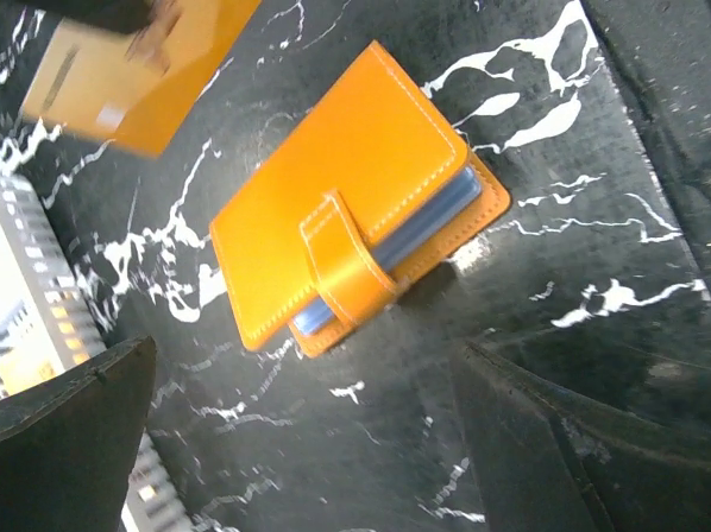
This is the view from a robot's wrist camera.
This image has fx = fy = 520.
The range from the camera to the orange cover located at (375, 151) is 17 centimetres.
The width of the orange cover located at (375, 151) is 10 centimetres.
The 3D distance between the white slotted basket located at (0, 305) and the orange cover located at (375, 151) comes to 27 centimetres.
